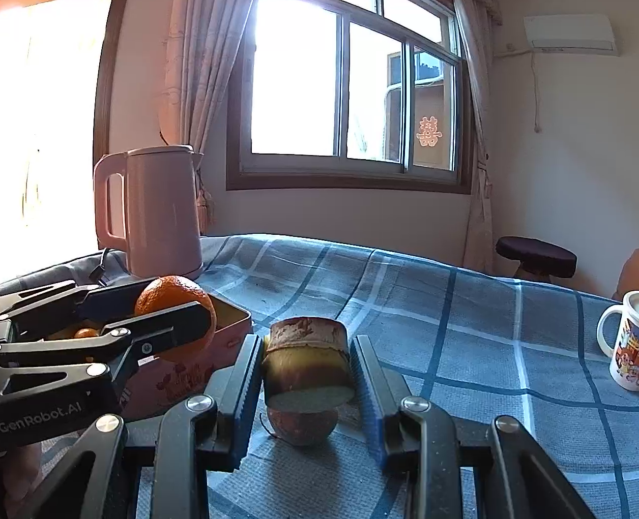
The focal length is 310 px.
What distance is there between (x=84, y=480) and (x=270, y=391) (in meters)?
0.068

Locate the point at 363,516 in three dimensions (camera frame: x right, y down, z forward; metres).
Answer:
(0.029, 0.156, 0.141)

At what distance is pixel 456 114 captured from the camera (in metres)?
2.010

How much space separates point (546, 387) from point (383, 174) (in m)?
1.639

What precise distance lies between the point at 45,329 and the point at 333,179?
1.467m

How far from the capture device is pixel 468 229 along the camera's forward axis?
2.258m

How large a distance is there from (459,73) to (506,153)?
74.6cm

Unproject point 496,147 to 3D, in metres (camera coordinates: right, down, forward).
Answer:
(1.479, -0.932, 2.181)

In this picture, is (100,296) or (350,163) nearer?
(100,296)

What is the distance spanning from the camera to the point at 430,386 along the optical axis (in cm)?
27.1

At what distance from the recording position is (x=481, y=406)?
0.235 meters

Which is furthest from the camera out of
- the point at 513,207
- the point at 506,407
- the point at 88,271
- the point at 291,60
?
the point at 513,207

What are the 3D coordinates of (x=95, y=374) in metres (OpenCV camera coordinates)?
(-0.070, 0.036, 0.075)

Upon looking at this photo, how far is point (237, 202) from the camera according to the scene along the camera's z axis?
1265mm

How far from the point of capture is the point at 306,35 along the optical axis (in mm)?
1300

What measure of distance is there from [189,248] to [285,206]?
93.1 cm

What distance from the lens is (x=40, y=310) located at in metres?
0.115

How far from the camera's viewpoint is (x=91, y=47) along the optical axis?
79.6 centimetres

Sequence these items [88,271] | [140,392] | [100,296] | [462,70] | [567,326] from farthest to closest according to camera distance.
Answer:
[462,70] → [88,271] → [567,326] → [140,392] → [100,296]

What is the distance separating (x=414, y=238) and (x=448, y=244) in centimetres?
43.0

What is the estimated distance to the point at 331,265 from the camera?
1.586 ft

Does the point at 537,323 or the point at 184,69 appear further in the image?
the point at 184,69

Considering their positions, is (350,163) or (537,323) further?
(350,163)
